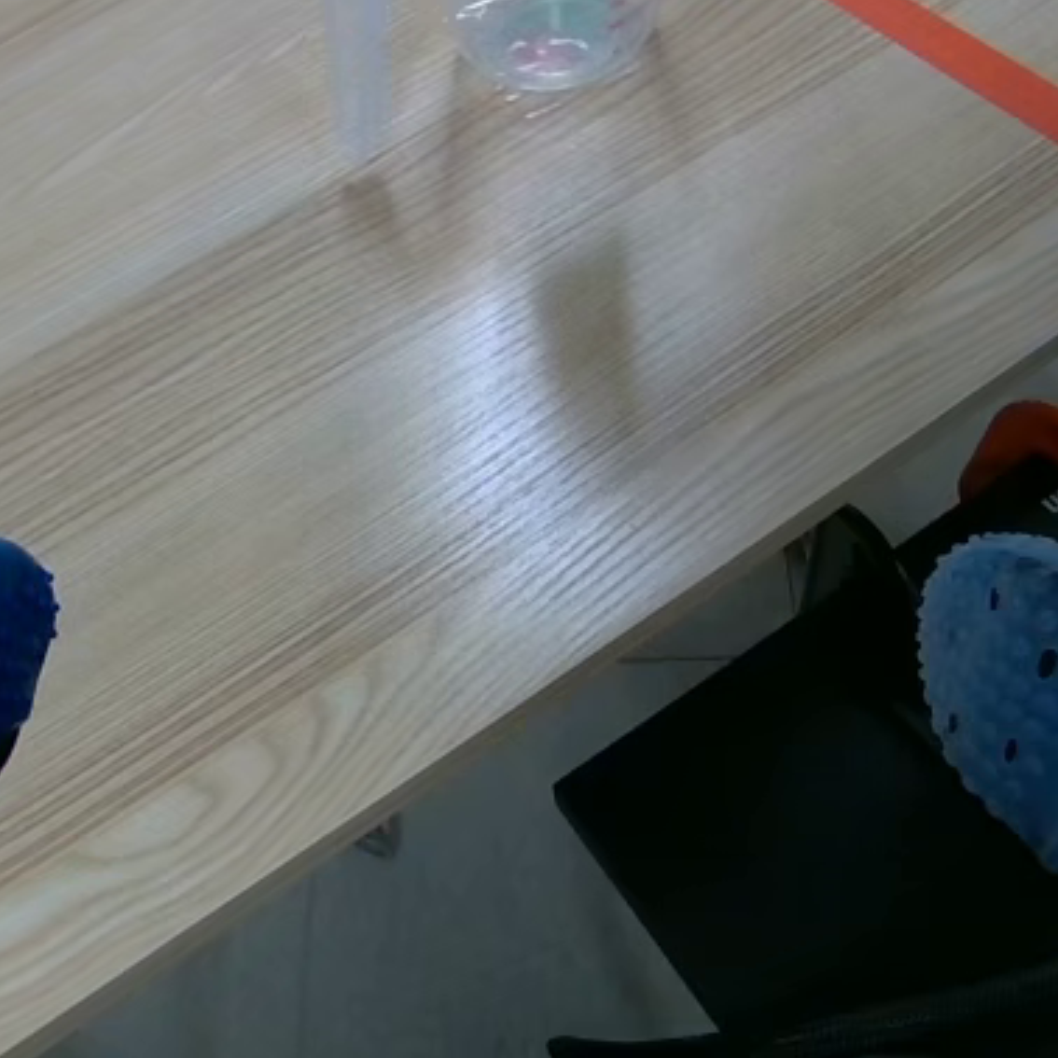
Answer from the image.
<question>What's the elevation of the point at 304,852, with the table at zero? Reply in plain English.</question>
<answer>It's 0.0 in up.</answer>
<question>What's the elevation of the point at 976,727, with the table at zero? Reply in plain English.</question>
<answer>Its height is 6.7 in.</answer>
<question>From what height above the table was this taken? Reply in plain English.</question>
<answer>The camera is at 10.8 in.</answer>
